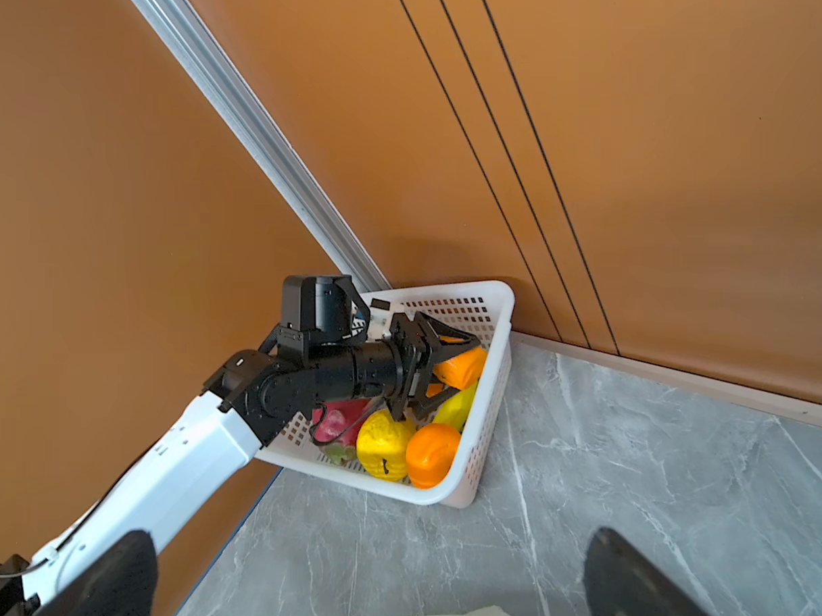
Exercise: find the lateral displacement from the fingertips to the basket near x=472, y=460. Answer: right 107 mm
Please estimate how far the basket near x=472, y=460 lies ahead of the gripper tips along its pointing axis. Answer: 269 mm
